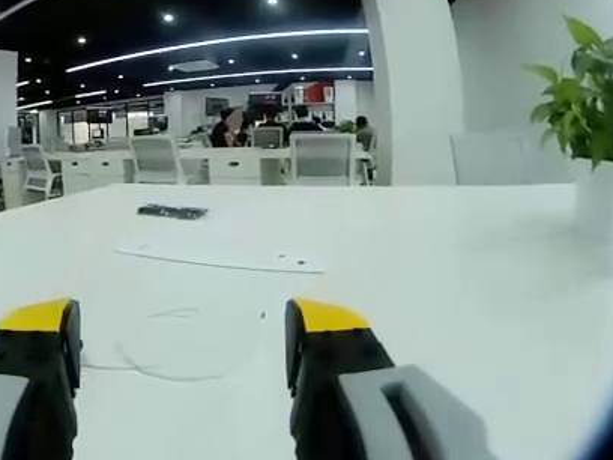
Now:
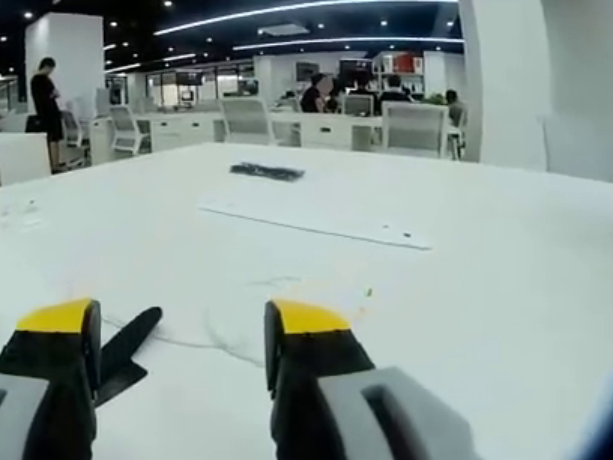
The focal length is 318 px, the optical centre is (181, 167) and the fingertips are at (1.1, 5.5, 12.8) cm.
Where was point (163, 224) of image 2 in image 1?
[77, 267]
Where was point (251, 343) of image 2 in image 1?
[163, 364]
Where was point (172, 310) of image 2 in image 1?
[90, 341]
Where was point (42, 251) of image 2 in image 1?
out of view
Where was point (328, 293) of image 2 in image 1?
[227, 319]
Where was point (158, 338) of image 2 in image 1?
[83, 364]
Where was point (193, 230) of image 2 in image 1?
[104, 271]
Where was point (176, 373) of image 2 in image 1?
[101, 391]
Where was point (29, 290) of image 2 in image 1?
out of view
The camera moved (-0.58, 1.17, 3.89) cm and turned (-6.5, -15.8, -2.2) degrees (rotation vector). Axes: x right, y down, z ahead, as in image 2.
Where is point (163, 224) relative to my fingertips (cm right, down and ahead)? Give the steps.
In image 1: (77, 267)
Lens distortion: small
Corrected for the turn = (77, 267) rotated by (6.5, 15.8, 2.2) degrees = (167, 222)
Shift in x = 167 - 163 = 4 px, too small to triangulate
Depth ≈ 38.8 cm
Right of the camera ≈ -2.3 cm
Down from the camera ≈ 7.1 cm
From the fingertips = (right, down, depth) - fingertips = (-2.3, 7.1, 38.8) - (1.1, 5.5, 12.8) = (-3.4, 1.6, 26.0) cm
Would the fingertips close on that exact spot? no
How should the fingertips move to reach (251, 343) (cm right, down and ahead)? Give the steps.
In image 1: (163, 364)
Lens distortion: too large to triangulate
Depth ≈ 17.3 cm
Right of the camera ≈ 4.4 cm
Down from the camera ≈ 11.0 cm
From the fingertips = (right, down, depth) - fingertips = (4.4, 11.0, 17.3) - (1.1, 5.5, 12.8) = (3.3, 5.5, 4.5) cm
Would the fingertips close on that exact spot? no
